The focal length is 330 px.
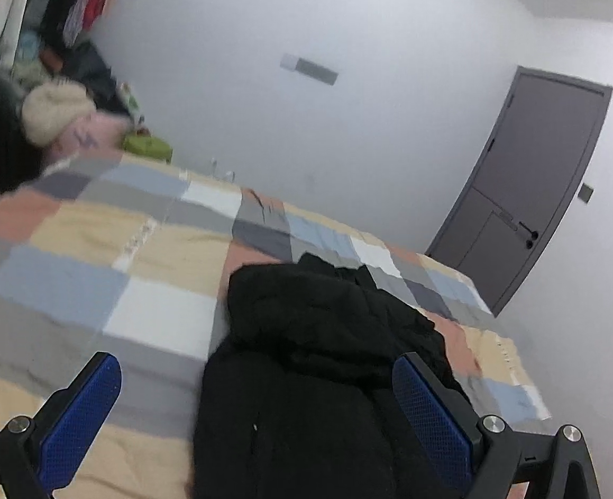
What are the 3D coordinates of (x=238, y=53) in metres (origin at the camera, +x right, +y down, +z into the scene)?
(-0.367, -1.186, 1.680)

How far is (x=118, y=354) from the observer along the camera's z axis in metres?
0.437

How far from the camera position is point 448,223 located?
2407 millimetres

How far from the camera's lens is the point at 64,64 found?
1.239m

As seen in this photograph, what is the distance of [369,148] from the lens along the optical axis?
2096 millimetres

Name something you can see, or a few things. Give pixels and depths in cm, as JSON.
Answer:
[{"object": "checked bedspread", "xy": [52, 275], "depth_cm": 47.7}, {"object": "black jacket", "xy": [316, 407], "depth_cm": 49.1}]

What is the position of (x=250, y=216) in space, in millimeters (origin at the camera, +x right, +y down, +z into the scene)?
(-177, -107, 1037)

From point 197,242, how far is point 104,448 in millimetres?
552

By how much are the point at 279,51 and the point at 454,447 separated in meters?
2.066

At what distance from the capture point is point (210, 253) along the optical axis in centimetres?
77.5

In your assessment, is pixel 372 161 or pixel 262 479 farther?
pixel 372 161

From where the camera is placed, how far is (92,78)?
1370 mm

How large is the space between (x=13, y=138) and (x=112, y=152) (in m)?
0.852

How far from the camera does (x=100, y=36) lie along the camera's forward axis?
142.2 cm

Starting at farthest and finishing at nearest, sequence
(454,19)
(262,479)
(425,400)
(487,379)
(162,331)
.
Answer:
(454,19) → (487,379) → (162,331) → (262,479) → (425,400)

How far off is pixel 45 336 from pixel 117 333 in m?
0.128

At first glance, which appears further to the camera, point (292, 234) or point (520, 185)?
point (520, 185)

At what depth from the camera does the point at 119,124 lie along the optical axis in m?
1.517
